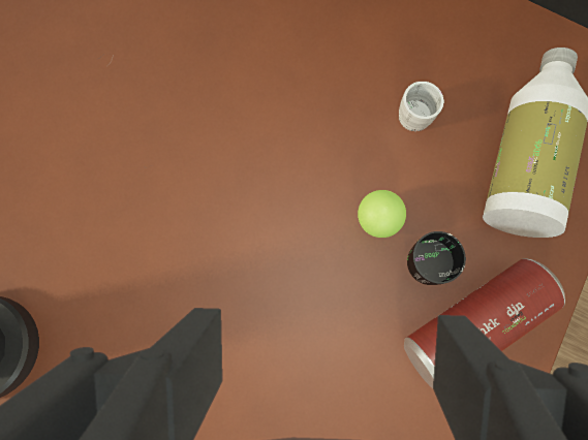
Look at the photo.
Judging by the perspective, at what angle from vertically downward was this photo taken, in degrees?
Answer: 14 deg.
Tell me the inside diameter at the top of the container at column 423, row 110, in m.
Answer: 0.033 meters.
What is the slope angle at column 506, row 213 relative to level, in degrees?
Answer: 89 deg.
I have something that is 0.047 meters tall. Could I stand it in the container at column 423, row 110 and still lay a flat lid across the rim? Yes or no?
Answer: No.
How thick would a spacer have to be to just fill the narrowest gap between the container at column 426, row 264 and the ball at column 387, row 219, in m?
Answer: 0.018 meters.
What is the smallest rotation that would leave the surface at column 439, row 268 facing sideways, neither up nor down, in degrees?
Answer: 90 deg.
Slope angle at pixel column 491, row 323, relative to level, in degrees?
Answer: 3 deg.
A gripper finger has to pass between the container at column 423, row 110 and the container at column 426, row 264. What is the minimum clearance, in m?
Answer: 0.105 meters.
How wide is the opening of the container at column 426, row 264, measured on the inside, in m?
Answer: 0.043 meters.
